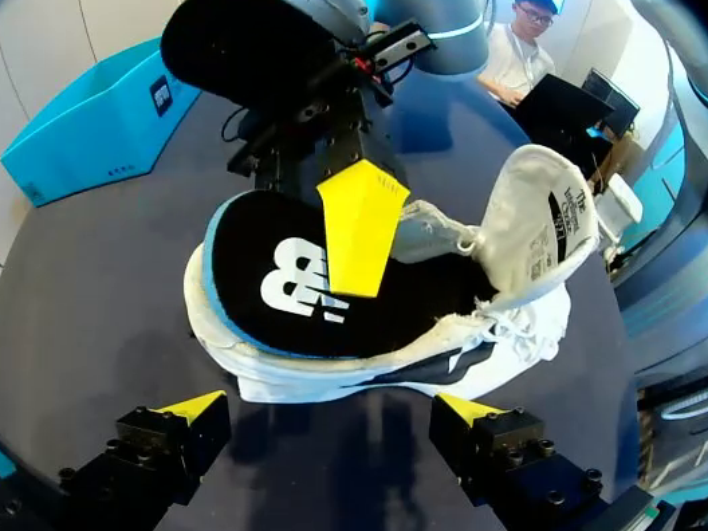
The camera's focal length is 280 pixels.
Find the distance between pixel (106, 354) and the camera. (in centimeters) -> I'd estimate 17.4 centimeters.
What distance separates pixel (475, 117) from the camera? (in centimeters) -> That's 45.4 centimeters.
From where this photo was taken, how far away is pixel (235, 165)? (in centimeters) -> Maybe 14.9 centimeters.
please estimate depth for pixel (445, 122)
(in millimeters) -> 417 millimeters, roughly.
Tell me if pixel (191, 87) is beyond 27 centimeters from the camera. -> Yes.
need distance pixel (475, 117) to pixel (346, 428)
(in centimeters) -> About 54.1 centimeters.
